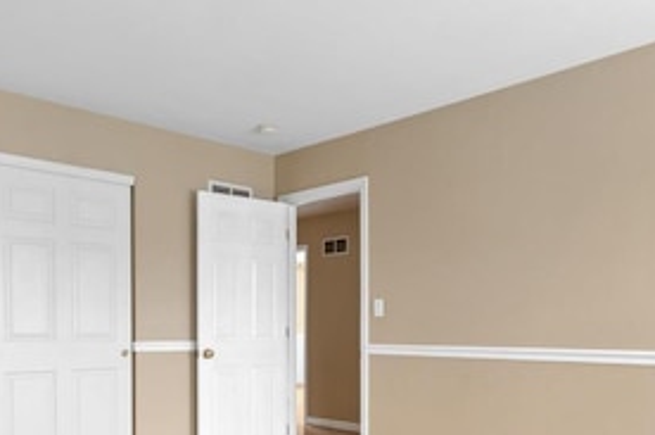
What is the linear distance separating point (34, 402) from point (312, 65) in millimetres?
2524

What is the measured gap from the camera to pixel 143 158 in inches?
176

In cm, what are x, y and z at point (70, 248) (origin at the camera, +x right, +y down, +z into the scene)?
(-163, 21, 401)

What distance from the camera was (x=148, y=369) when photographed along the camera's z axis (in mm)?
4246

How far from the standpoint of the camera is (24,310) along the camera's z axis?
12.3 ft

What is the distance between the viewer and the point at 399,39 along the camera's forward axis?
3.30 meters

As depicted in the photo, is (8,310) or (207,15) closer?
(207,15)

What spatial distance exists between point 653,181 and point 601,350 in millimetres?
841

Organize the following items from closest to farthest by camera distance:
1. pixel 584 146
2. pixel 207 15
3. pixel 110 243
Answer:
1. pixel 207 15
2. pixel 584 146
3. pixel 110 243

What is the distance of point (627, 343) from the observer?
10.6ft

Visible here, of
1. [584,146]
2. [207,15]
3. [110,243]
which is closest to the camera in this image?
[207,15]

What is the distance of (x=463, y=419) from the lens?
12.4 feet

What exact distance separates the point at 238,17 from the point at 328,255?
14.9 ft

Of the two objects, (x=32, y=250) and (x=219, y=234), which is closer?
(x=32, y=250)

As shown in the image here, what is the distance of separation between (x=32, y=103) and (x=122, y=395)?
74.7 inches

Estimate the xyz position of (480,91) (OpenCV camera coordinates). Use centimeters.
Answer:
(86, -68, 400)

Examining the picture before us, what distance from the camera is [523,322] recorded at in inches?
143

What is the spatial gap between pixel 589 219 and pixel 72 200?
3.01 meters

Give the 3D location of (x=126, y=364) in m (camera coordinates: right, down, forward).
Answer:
(-1.35, 0.99, 4.15)

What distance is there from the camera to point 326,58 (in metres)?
3.48

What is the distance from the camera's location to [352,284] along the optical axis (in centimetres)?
709

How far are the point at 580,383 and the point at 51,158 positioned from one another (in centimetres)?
331

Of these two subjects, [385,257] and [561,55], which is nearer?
[561,55]
